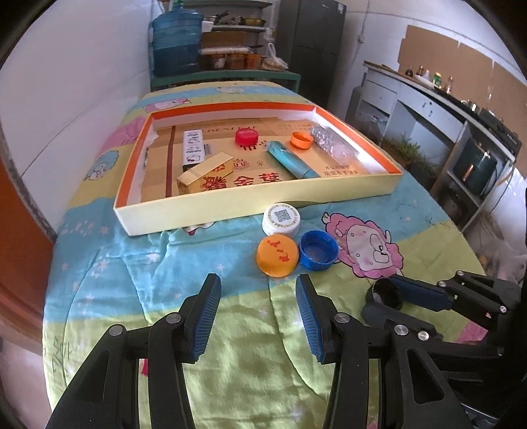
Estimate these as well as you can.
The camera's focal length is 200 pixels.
<question>Across, is the orange cap at <277, 253> bigger than 67 millimetres?</question>
<answer>No.</answer>
<question>Could you estimate how far the blue cap at <317, 246> is from the camera in mm? Tell me briefly.</question>
<answer>Around 151 millimetres.</answer>
<question>How far is the red cap at <246, 137> away from the orange cap at <277, 253> in mm? Tell me briefly.</question>
<answer>163 millimetres</answer>
<question>How wide is the white cap at <280, 218> where the fingers would close on it in mm? Tell me briefly.</question>
<answer>I'd put it at 29 millimetres.</answer>
<question>Work out which of the red cap at <246, 137> and the orange cap at <277, 253> is closer to the camera. Tell me briefly.</question>
<answer>That's the orange cap.</answer>
